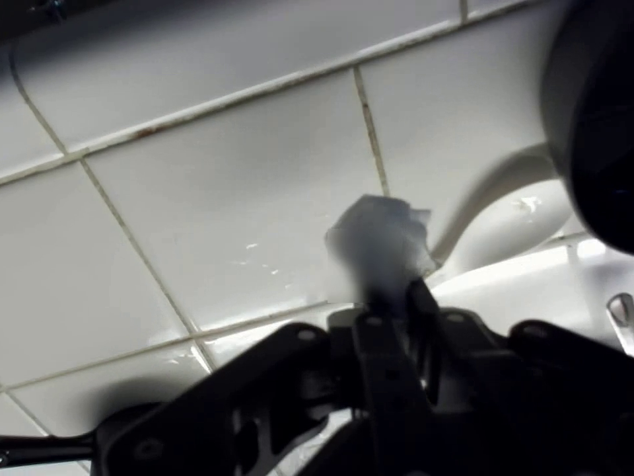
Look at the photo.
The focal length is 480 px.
Work out how far point (92, 250) is from the camera's viewpoint. Measure in centimetres. Number only. -> 21.3
Who is nearer to the camera, point (526, 63) or point (36, 280)? -> point (526, 63)
the depth at point (65, 379), in centimetres? Number only. -> 25.7
Point (526, 63) to point (92, 250), how far, in centimetres? Number only. -> 19.2
